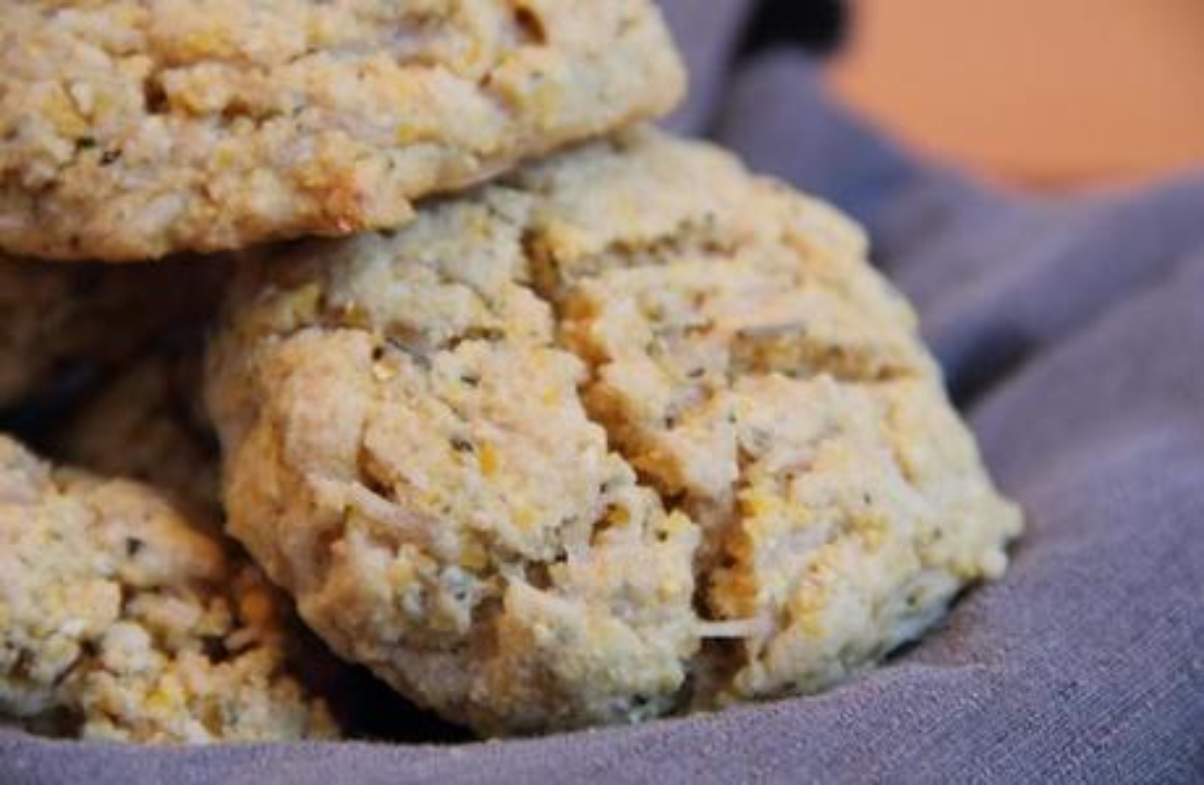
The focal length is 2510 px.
distance camera the golden brown biscuit seen at (603, 446)
Use inches. Return JSON.
Answer:
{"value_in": 8.3}
Quick one: depth of the surface at (1087, 610) (inches)? Return JSON.
Answer:
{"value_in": 8.8}
Could you tell me how far apart the golden brown biscuit seen at (603, 446) and the surface at (1087, 610) really are (inches)? Return JSON.
Answer:
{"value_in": 1.9}
